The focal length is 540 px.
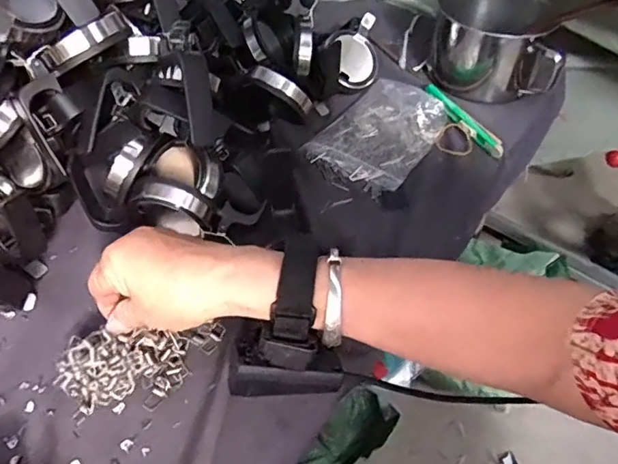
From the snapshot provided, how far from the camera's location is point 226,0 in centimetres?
57.2

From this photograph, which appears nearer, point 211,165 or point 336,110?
point 211,165

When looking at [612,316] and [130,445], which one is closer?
[612,316]

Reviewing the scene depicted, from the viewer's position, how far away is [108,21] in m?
0.403

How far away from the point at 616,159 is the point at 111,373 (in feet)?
2.769

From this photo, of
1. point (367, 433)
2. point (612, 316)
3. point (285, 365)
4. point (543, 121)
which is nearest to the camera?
point (612, 316)

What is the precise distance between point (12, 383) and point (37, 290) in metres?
0.081

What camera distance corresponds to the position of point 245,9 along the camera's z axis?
1.797 ft

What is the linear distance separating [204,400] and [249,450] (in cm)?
4.9

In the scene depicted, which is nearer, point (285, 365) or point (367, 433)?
point (285, 365)

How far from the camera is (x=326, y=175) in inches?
21.09

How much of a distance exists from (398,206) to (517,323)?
0.197 metres

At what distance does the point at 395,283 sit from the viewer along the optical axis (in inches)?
12.83

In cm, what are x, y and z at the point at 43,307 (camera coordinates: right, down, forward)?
(-20.9, 5.9, 42.2)

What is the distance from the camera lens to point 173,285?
33.2 centimetres

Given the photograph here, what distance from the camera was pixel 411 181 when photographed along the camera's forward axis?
1.719 ft

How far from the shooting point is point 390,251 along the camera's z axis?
1.498 feet

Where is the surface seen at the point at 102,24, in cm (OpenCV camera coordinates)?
(-15.5, -15.5, 40.1)

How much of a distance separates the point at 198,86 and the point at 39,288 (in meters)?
0.209

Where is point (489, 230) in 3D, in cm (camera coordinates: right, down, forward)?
(32.1, -0.3, 95.1)

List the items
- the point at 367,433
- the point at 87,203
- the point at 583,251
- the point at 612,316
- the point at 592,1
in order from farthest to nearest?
the point at 583,251 → the point at 367,433 → the point at 592,1 → the point at 87,203 → the point at 612,316

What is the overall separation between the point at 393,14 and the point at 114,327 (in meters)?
0.580

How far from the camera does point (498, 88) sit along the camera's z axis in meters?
0.635
